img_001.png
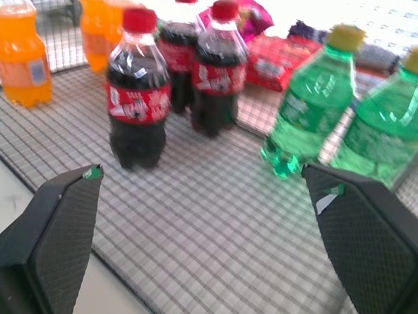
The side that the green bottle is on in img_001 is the right.
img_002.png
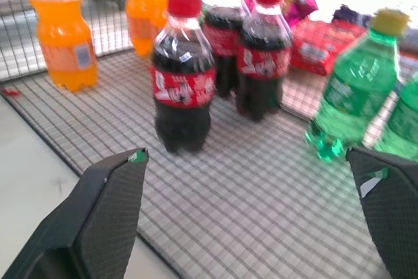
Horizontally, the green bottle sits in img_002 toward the right.
